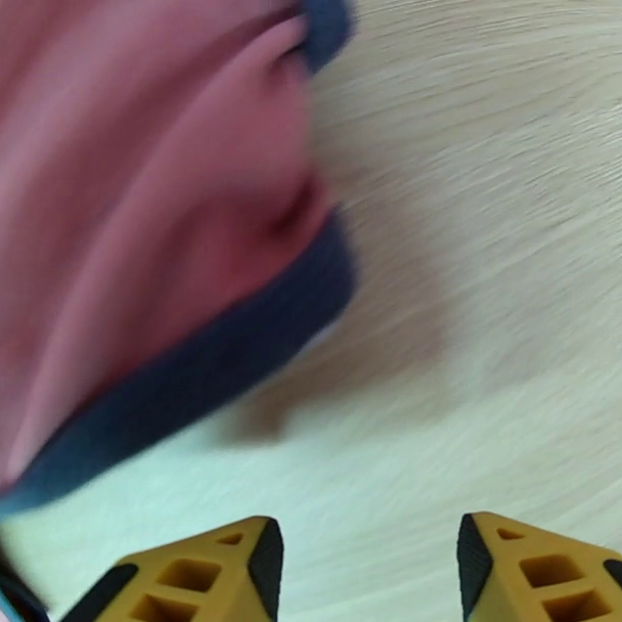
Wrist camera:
1. Work out how much the end effector should move sideways and vertically to point at the fabric at pixel 141,219.
Left: 51 millimeters and up: 67 millimeters
2. Compute the distance along the gripper's forward axis from the finger tips to the fabric at pixel 141,219.
27 millimeters
